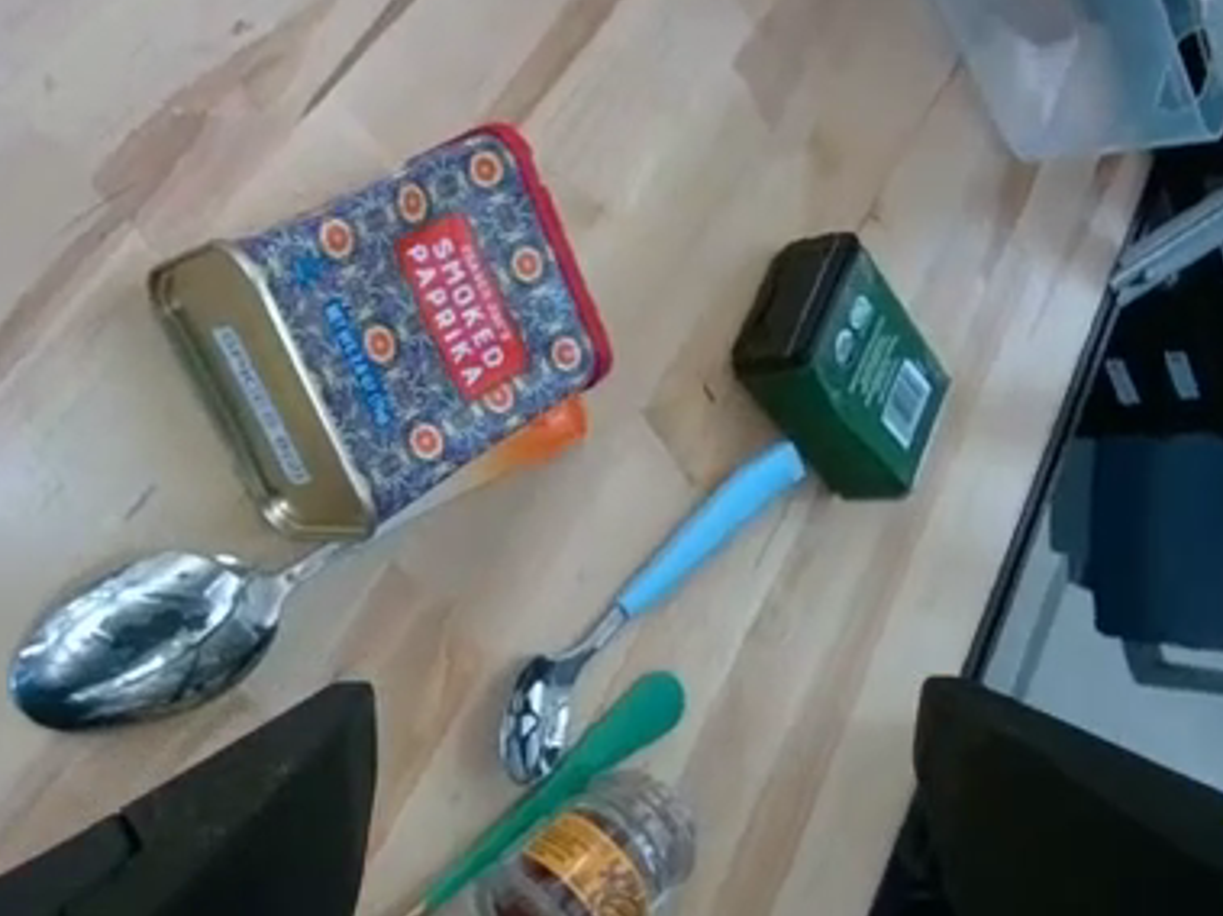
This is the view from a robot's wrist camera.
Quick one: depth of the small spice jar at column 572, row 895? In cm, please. 26.6
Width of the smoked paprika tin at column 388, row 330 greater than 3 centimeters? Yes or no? Yes.
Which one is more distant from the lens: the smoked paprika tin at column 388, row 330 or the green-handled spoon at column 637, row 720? green-handled spoon
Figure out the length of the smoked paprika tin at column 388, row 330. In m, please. 0.087
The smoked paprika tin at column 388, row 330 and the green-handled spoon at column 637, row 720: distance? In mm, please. 162
